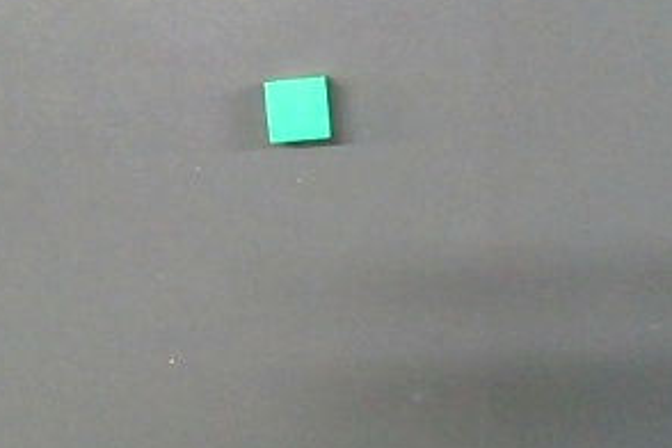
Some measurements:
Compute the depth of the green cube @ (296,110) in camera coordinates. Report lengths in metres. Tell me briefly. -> Relative to the camera, the green cube @ (296,110) sits at a depth of 0.518 metres.
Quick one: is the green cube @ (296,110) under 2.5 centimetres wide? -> no
